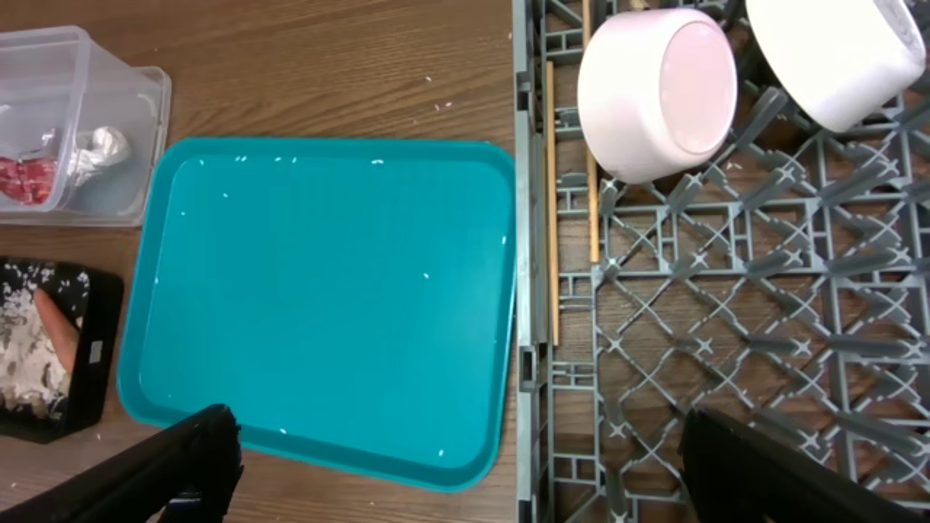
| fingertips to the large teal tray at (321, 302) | 15.2in. |
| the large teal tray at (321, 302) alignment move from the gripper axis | 5.4in to the left; 6.2in down. |
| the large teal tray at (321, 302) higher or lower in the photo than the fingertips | Higher. |
